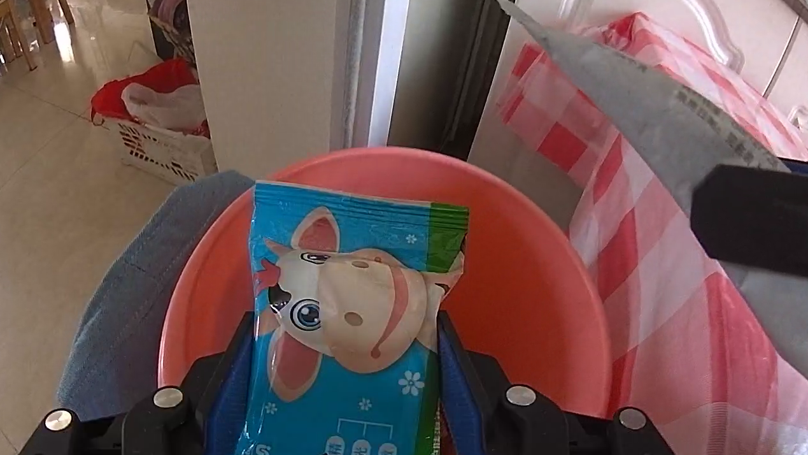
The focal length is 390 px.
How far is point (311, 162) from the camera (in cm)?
21.2
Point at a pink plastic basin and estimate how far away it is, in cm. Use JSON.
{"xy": [526, 305], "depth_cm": 23.0}
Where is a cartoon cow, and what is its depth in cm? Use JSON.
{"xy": [360, 308], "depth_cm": 10.8}
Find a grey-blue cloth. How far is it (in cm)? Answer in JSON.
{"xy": [112, 359], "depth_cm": 16.9}
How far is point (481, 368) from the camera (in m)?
0.09
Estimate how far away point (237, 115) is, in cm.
41.0
